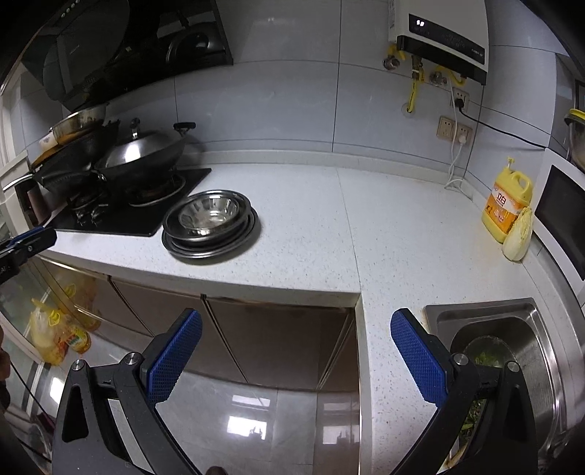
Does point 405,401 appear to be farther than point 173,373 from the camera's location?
Yes

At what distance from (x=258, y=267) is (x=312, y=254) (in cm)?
9.7

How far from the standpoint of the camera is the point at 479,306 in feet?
0.96

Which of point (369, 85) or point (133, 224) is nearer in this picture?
point (133, 224)

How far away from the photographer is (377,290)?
333mm

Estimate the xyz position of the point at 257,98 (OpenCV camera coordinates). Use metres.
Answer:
(-0.122, -0.481, 0.615)

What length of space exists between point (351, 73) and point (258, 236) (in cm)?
59.1

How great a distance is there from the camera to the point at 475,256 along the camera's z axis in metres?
0.40

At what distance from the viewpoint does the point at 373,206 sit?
0.54m

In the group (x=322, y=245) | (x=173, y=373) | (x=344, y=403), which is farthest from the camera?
(x=344, y=403)

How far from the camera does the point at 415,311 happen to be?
0.30 m

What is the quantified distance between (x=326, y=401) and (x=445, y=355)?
98.6 cm

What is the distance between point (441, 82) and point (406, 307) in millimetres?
686

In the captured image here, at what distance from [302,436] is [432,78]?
1426 mm

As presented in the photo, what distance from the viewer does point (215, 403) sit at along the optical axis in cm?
77.1

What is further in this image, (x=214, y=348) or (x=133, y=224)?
(x=214, y=348)

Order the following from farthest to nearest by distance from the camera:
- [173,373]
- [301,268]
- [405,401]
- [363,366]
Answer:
[301,268] → [363,366] → [405,401] → [173,373]

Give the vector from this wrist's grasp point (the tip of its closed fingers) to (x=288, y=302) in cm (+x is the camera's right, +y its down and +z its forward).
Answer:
(-1.1, 5.7, 22.9)

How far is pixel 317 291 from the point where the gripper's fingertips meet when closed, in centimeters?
21.2

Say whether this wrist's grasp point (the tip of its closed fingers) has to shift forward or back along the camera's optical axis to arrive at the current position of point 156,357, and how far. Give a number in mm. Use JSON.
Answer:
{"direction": "back", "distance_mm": 64}

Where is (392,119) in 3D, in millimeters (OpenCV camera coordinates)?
(329, -425, 621)

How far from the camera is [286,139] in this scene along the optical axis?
705mm

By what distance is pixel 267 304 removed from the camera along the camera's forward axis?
38.4 centimetres

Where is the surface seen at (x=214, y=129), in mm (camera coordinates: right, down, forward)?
(-285, -413, 688)

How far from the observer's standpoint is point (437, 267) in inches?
14.70

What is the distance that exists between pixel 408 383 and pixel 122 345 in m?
1.23

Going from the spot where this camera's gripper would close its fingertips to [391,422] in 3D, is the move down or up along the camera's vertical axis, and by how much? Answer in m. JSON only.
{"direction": "down", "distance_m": 0.165}
